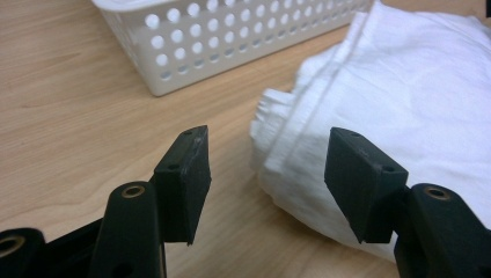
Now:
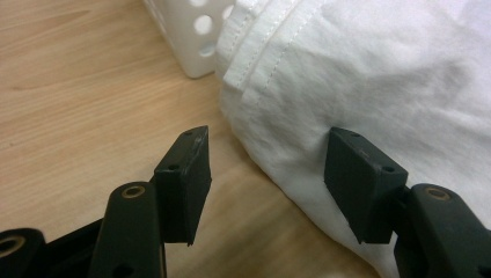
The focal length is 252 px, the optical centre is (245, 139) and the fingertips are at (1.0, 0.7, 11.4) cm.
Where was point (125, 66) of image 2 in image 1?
[108, 90]
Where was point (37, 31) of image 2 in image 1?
[40, 68]
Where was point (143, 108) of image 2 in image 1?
[121, 116]
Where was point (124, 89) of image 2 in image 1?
[107, 105]
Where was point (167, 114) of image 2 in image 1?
[138, 119]
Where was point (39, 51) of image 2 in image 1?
[42, 81]
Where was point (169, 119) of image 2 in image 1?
[140, 123]
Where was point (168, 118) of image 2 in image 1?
[139, 122]
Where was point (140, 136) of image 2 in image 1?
[119, 134]
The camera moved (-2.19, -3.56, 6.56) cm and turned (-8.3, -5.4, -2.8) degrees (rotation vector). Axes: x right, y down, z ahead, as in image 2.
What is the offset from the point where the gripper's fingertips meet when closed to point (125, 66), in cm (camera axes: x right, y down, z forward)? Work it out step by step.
Same point in image 1: (108, 90)
Lens distortion: small
Without the rotation = (108, 90) rotated by (8.3, 5.4, 2.8) degrees = (136, 48)
Shift in y = 48 − 66 = -18 px
Pixels from centre = 48 − 139 = -91 px
Depth = (focal length × move down − pixels from centre × move ahead) ÷ shift = (252 × (-3.56) − (-91) × 6.56) ÷ (-18) = (-897.12 − (-596.96)) ÷ (-18) = -300.16 ÷ (-18) = 16.7 cm
Right of the camera = (x − centre x) × depth ÷ focal length = (125 − 245) × 16.7 ÷ 252 = -8.0 cm
Down from the camera = (y − centre y) × depth ÷ focal length = (66 − 139) × 16.7 ÷ 252 = -4.8 cm
Offset = (right, down, depth) − fingertips = (-8.0, -4.8, 16.7) − (1.0, 0.7, 11.4) = (-9.0, -5.5, 5.3) cm
Between the fingers? no
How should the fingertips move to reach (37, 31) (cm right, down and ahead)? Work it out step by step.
Same point in image 1: (40, 68)
Lens distortion: small
Without the rotation = (40, 68) rotated by (8.3, 5.4, 2.8) degrees = (72, 24)
Shift in x = 72 − 37 = 35 px
Pixels from centre = 72 − 245 = -173 px
Depth = (focal length × move right − pixels from centre × move ahead) ÷ shift = (252 × (-2.19) − (-173) × 6.56) ÷ 35 = (-551.88 − (-1134.88)) ÷ 35 = 583 ÷ 35 = 16.7 cm
Right of the camera ≈ -14.0 cm
Down from the camera ≈ -7.2 cm
Offset = (right, down, depth) − fingertips = (-14.0, -7.2, 16.7) − (1.0, 0.7, 11.4) = (-15.0, -7.9, 5.3) cm
Between the fingers? no
